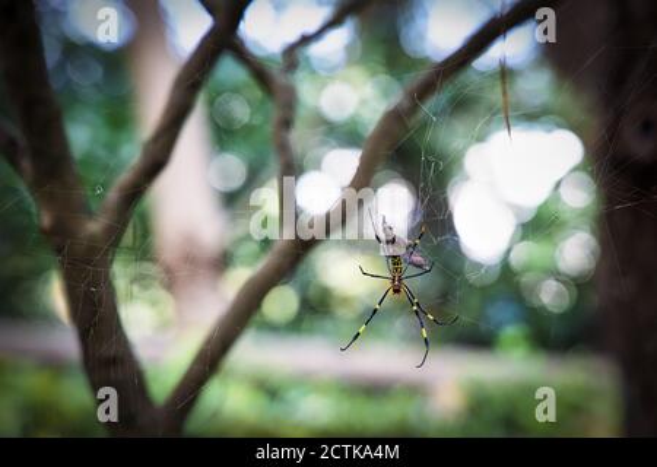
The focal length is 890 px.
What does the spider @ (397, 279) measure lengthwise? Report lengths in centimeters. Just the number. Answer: 8.5
